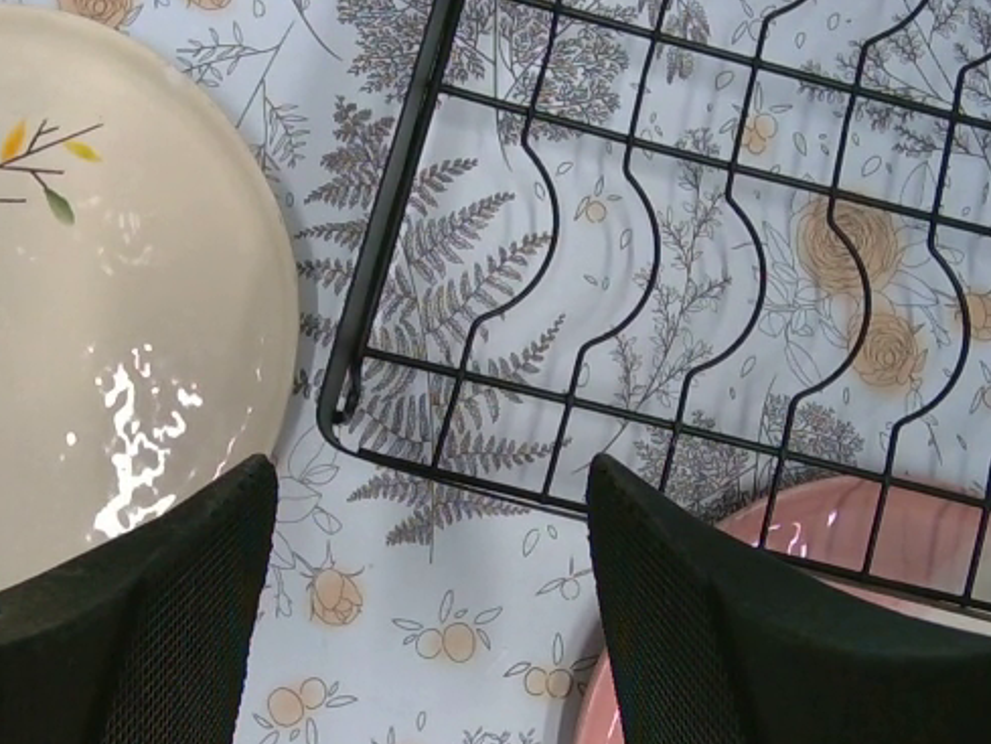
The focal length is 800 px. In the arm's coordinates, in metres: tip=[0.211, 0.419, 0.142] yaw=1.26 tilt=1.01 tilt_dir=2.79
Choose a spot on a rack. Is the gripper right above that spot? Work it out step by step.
Rack: at (878, 254)
Where the gripper would land: (409, 475)
Error right in the picture ≈ 0.169 m
Error up in the picture ≈ 0.081 m
Picture right, in the arm's axes = (cos(yaw), sin(yaw)) = (cos(1.26), sin(1.26)) = (0.306, 0.952)
Picture up, in the arm's axes = (-sin(yaw), cos(yaw)) = (-0.952, 0.306)
Move = error right · picture right + error up · picture up = 0.169 · (0.306, 0.952) + 0.081 · (-0.952, 0.306) = (-0.025, 0.186) m
New position = tip + move = (0.211, 0.419) + (-0.025, 0.186) = (0.186, 0.605) m
Distance to move = √((-0.025)² + 0.186²) = 0.188 m
Lined up (within 0.02 m)? 0.188 ≥ 0.02, so no
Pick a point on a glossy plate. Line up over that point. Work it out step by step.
Glossy plate: at (821, 522)
Where the gripper would land: (409, 475)
Error right in the picture ≈ 0.139 m
Error up in the picture ≈ -0.015 m
Picture right, in the arm's axes = (cos(yaw), sin(yaw)) = (cos(1.26), sin(1.26)) = (0.306, 0.952)
Picture up, in the arm's axes = (-sin(yaw), cos(yaw)) = (-0.952, 0.306)
Move = error right · picture right + error up · picture up = 0.139 · (0.306, 0.952) + (-0.015) · (-0.952, 0.306) = (0.057, 0.128) m
New position = tip + move = (0.211, 0.419) + (0.057, 0.128) = (0.268, 0.547) m
Distance to move = √(0.057² + 0.128²) = 0.140 m
Already lined up (within 0.02 m)? 0.140 ≥ 0.02, so no
